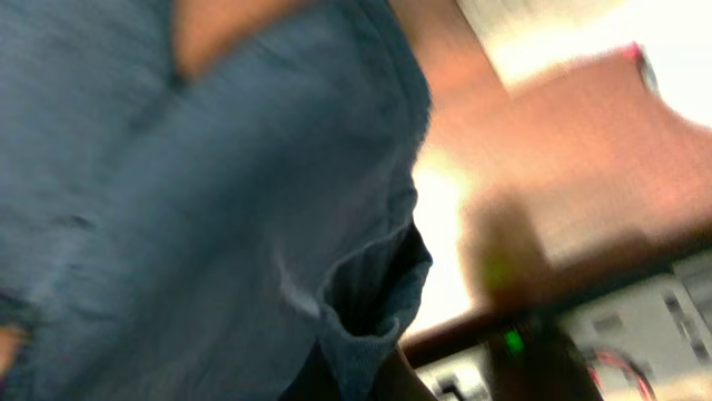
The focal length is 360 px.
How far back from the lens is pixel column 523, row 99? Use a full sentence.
The distance between the lens and pixel column 523, row 99 is 195 millimeters.
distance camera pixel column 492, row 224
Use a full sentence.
The camera sees pixel column 492, row 224 at a depth of 221 millimeters.
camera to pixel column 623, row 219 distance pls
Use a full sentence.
The z-distance from the camera to pixel column 623, row 219 is 207 millimeters.
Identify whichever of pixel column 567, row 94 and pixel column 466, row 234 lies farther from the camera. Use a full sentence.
Looking at pixel column 567, row 94 and pixel column 466, row 234, the one further back is pixel column 466, row 234.
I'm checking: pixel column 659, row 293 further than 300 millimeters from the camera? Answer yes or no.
No.
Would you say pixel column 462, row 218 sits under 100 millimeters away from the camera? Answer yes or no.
No.
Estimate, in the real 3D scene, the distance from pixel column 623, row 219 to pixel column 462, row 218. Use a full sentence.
Going straight from pixel column 623, row 219 to pixel column 462, row 218 covers 91 millimeters.
